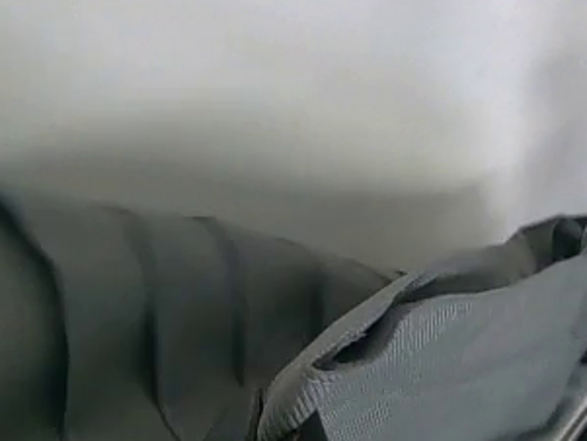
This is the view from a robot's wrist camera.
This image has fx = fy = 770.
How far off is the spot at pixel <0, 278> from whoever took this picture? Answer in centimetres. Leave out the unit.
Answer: 22.7
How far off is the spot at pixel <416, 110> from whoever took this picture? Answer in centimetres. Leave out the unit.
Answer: 40.1
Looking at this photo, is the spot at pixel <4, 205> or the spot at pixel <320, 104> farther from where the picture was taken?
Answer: spot at pixel <320, 104>
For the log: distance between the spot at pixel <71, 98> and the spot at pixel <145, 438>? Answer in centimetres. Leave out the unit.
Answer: 11.7
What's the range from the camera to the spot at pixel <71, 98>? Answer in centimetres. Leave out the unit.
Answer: 25.6
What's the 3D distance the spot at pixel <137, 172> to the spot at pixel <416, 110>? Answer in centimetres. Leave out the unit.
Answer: 17.6
